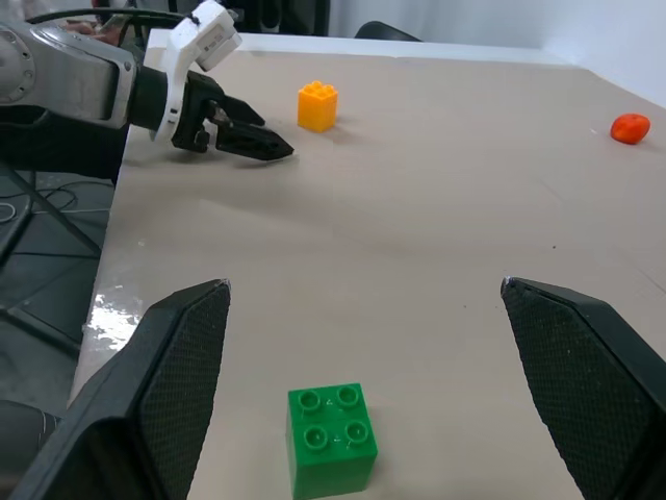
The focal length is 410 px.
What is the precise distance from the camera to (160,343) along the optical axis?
66mm

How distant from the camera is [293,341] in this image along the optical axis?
22.9 centimetres

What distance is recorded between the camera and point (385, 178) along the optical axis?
37.9cm

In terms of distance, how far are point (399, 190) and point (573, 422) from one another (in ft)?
1.000

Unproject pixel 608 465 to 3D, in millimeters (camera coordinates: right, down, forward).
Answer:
(45, 35, 65)

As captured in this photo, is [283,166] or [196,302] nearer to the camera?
[196,302]

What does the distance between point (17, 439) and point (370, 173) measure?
39.8 centimetres

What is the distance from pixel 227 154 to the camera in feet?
1.255

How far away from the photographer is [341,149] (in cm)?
41.5

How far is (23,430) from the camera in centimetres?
37.3

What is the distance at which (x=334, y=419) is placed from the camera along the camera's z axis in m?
0.162

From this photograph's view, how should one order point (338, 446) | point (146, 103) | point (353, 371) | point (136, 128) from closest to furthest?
1. point (338, 446)
2. point (353, 371)
3. point (146, 103)
4. point (136, 128)

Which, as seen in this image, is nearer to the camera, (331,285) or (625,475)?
(625,475)

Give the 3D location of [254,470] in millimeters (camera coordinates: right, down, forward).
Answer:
(-32, 96, 177)

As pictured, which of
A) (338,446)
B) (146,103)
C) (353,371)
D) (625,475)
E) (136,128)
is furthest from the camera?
(136,128)

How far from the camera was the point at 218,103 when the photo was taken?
34.8cm

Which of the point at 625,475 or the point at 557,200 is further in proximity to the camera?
the point at 557,200

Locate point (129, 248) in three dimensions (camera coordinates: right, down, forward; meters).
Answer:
(-0.133, 0.000, 0.275)

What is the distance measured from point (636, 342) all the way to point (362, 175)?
323 millimetres

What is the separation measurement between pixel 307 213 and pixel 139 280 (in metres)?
0.131

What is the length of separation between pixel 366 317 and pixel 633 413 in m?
0.189

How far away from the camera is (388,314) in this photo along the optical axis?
0.251 metres
